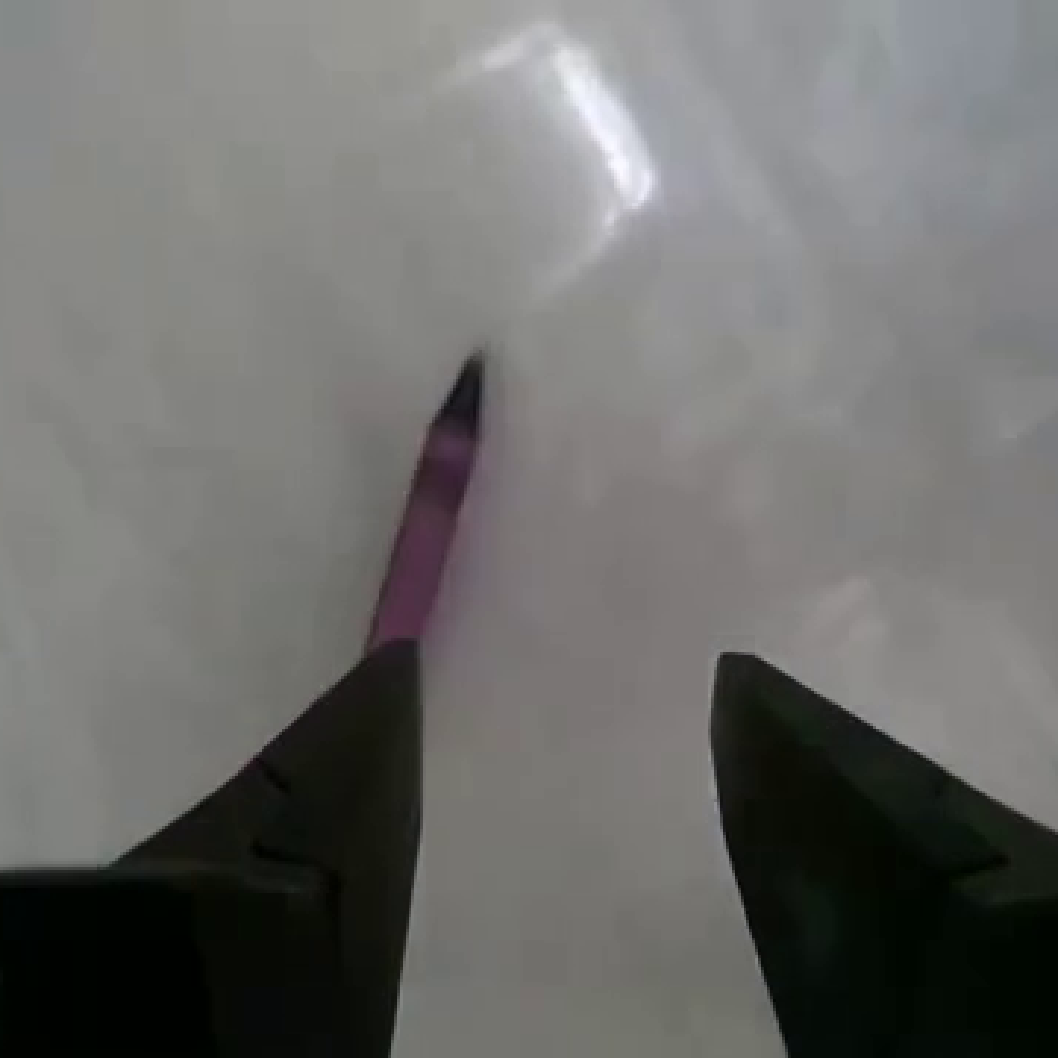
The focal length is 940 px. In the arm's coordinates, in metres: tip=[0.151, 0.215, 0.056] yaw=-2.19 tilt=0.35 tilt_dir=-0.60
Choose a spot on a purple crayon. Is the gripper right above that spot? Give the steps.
Purple crayon: at (424, 539)
Where the gripper would land: (554, 652)
Gap right in the image ~ -0.020 m
Gap up in the image ~ 0.018 m
Image right, in the arm's axes = (cos(yaw), sin(yaw)) = (cos(-2.19), sin(-2.19)) = (-0.580, -0.814)
Image up, in the arm's axes = (-sin(yaw), cos(yaw)) = (0.814, -0.580)
Move = gap right * image right + gap up * image up = -0.020 * (-0.580, -0.814) + 0.018 * (0.814, -0.580) = (0.026, 0.006) m
Target = tip + move = (0.151, 0.215) + (0.026, 0.006) = (0.177, 0.221) m
Distance to move = sqrt(0.026**2 + 0.006**2) = 0.027 m
Lined up (within 0.02 m)? 0.027 >= 0.02, so no
